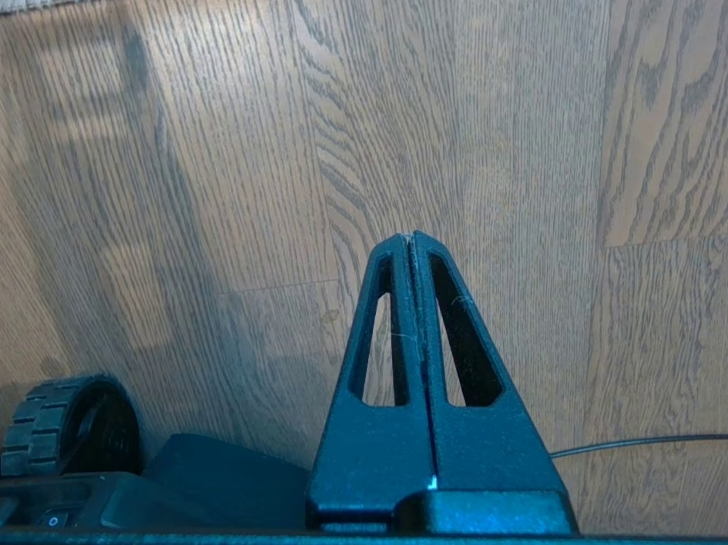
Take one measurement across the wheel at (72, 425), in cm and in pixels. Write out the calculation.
Physical span: about 12.4 cm
Opposite edges: (9, 427), (137, 423)
Apparent span = sqrt((137 - 9)^2 + (427 - 423)^2) = 128 px
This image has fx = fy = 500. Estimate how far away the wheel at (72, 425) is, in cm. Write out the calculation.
Depth = focal length * physical span / apparent span = 500 * 12.4 / 128 = 48.4 cm
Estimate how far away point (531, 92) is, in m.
0.419
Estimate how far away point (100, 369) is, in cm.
54.7
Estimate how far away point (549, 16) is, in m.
0.395
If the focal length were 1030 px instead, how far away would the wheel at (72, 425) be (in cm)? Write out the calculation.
Depth = focal length * physical span / apparent span = 1030 * 12.4 / 128 = 99.8 cm
